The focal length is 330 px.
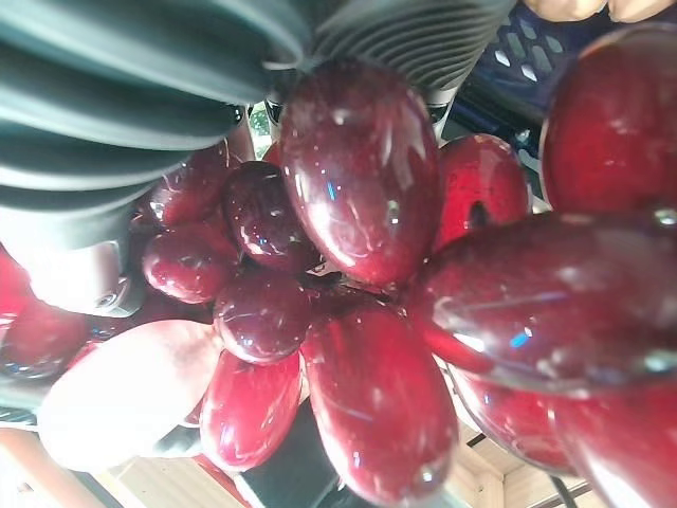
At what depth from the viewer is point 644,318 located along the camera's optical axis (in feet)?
0.128

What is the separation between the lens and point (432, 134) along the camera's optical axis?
6.3 cm

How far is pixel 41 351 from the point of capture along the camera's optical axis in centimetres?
7.9

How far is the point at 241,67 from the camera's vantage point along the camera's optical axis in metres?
0.047

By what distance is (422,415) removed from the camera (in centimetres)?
5.9

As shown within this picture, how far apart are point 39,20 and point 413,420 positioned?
0.231ft

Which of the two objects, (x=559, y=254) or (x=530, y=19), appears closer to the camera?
(x=559, y=254)

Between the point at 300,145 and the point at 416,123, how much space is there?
0.021m

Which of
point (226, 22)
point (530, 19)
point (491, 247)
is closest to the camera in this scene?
point (226, 22)

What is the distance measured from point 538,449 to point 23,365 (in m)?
0.116

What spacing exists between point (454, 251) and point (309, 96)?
3.9cm

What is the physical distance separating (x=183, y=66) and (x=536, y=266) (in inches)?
2.06

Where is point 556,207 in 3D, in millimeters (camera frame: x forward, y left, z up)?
(62, -44, 11)

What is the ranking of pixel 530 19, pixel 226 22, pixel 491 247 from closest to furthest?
pixel 226 22, pixel 491 247, pixel 530 19

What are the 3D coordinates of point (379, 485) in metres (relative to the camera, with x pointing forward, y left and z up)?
(0.056, -0.010, -0.036)

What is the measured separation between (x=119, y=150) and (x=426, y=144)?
1.92 inches

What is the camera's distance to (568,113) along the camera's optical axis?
2.51 inches

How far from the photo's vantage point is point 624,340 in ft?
0.134

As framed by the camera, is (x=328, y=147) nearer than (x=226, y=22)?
No

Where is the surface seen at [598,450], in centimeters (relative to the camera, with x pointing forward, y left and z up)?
(4.7, -3.9, -2.6)

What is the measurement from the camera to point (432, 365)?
6.4 centimetres

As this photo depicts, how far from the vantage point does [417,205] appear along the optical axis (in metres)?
0.060

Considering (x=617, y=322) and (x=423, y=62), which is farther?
(x=423, y=62)
